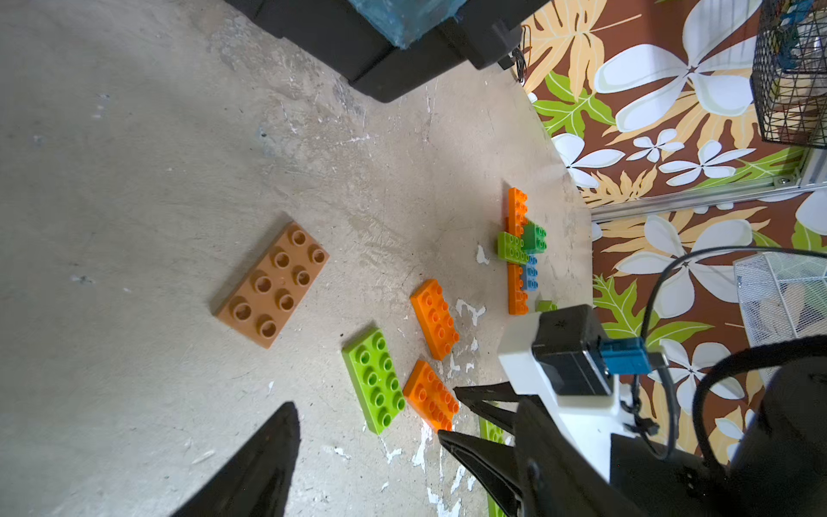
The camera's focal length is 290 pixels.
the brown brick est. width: 3.1cm
